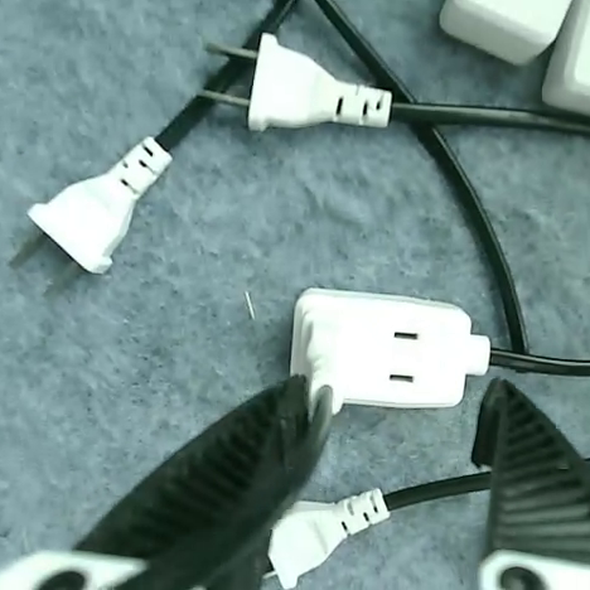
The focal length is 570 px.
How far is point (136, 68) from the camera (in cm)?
16.3
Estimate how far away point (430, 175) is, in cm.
17.0
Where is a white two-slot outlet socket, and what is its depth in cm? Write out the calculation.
Position in the image: (385, 351)
Edge pixels: (291, 347), (487, 363)
Size in pixels = sqrt((487 - 291)^2 + (363 - 347)^2) = 197 px
True size ≈ 5.7 cm
Distance from the camera = focal length * true size / size in pixels = 570 * 5.7 / 197 = 16.5 cm
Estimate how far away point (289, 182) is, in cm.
16.8
